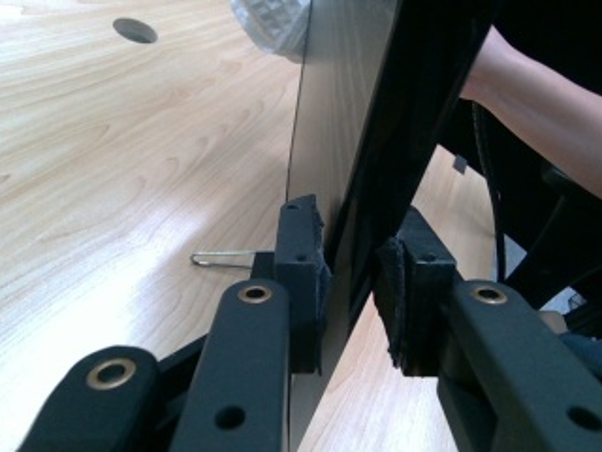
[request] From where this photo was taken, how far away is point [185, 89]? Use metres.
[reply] ~0.450 metres
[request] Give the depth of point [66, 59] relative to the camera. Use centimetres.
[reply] ~39.8 centimetres
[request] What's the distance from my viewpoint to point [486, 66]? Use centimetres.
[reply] ~33.5 centimetres
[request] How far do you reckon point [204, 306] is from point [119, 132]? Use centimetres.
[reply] ~18.4 centimetres
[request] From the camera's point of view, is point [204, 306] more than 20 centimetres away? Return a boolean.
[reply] True
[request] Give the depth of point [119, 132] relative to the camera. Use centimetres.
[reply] ~37.0 centimetres
